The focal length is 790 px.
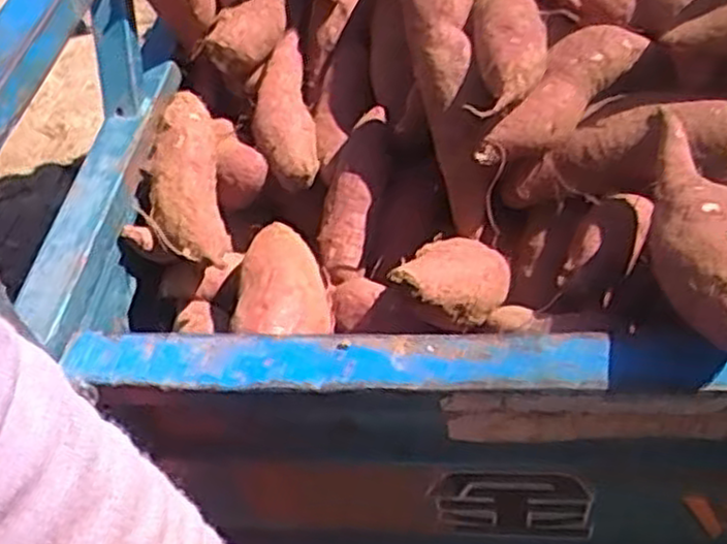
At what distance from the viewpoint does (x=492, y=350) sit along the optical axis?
0.439 metres

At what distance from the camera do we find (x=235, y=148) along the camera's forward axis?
0.649 meters

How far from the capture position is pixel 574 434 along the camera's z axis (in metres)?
0.476

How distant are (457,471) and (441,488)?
0.024 meters

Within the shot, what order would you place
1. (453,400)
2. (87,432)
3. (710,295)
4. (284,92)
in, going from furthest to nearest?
1. (284,92)
2. (453,400)
3. (710,295)
4. (87,432)

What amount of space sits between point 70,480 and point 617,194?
0.438 metres

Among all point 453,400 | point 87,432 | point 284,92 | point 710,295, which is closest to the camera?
point 87,432

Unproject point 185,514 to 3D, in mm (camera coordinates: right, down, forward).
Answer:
(-70, 95, 309)

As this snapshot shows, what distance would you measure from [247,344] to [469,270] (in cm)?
15.3

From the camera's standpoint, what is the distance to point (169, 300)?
2.118 ft

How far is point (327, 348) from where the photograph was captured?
45.7 centimetres

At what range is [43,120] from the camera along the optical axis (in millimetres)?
1944

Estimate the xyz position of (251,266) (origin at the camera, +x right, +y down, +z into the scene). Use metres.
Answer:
(-0.082, -0.004, 0.576)

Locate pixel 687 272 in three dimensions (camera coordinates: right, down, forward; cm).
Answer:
(16.4, 0.0, 40.0)

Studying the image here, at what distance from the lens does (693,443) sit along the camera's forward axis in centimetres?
47.2

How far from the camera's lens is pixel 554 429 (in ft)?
1.558

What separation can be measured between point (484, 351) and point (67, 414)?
23.8cm

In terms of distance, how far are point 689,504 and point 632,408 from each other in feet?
0.432

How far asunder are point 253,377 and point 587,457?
21.0 centimetres

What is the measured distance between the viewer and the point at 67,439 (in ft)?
0.869

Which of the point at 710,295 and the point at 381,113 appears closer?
the point at 710,295

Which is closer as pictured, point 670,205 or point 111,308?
point 670,205
